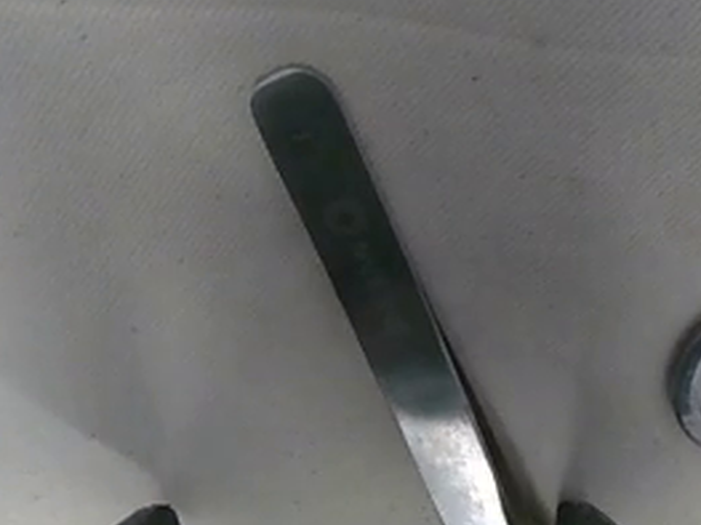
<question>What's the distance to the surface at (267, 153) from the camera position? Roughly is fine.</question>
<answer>The camera is 11 cm from the surface at (267, 153).</answer>
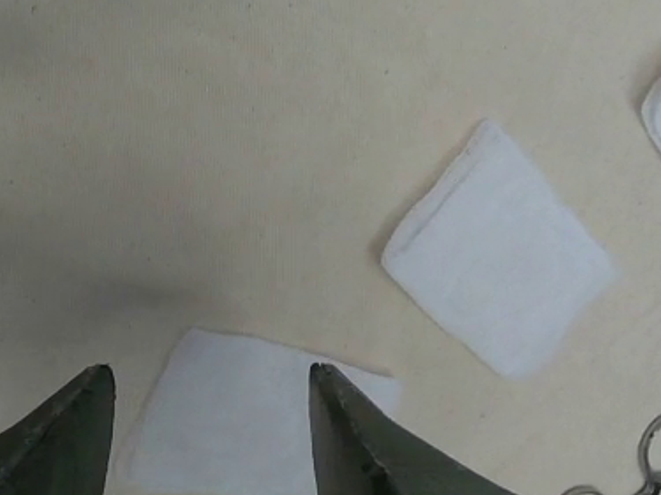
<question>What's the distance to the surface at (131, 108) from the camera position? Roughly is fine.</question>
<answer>The camera is 15 cm from the surface at (131, 108).</answer>
